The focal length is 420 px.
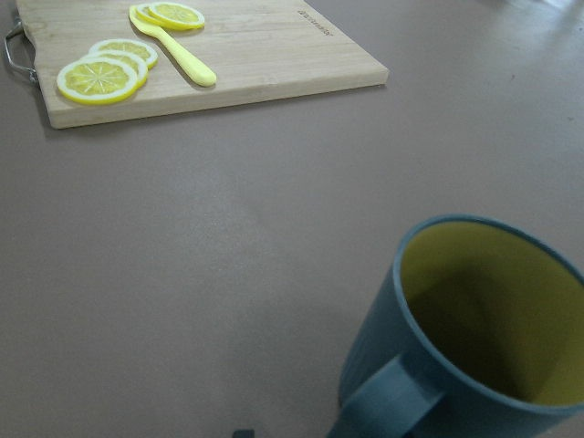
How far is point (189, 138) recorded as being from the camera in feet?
1.119

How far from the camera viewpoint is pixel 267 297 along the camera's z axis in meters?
0.250

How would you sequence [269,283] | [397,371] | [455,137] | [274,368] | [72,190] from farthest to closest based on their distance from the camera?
[455,137] > [72,190] > [269,283] > [274,368] > [397,371]

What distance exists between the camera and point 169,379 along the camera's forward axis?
0.682ft

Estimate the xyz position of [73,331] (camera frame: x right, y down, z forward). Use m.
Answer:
(-0.112, 0.056, 0.216)

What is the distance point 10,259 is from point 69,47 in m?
0.225

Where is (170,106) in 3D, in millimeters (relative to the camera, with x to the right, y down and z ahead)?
(-101, -95, 352)

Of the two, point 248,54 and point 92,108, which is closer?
point 92,108

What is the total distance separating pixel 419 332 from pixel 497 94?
0.448 meters

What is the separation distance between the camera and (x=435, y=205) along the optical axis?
1.096ft

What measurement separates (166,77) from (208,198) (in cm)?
13.7

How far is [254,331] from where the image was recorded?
233 mm

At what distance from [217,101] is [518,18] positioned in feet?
2.005

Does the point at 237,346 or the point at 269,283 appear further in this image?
the point at 269,283

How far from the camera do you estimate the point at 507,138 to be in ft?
1.399

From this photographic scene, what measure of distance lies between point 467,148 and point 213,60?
0.831 ft

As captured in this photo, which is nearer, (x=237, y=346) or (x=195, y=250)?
(x=237, y=346)

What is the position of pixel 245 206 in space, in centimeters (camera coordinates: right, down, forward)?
(-3.3, -1.0, 29.9)

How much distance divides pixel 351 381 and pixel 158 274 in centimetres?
12.5

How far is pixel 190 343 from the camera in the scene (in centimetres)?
22.2

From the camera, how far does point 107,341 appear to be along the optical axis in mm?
216

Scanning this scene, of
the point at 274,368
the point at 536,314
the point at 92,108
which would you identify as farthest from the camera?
the point at 92,108

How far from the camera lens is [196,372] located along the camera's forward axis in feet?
0.696
